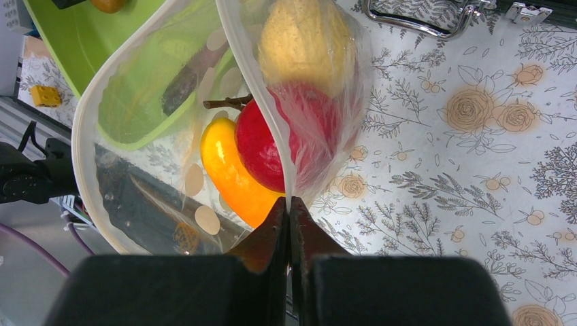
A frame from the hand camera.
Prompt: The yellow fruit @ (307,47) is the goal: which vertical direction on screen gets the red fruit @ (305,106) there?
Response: up

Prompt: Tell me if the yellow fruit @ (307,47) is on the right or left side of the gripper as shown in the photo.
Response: right

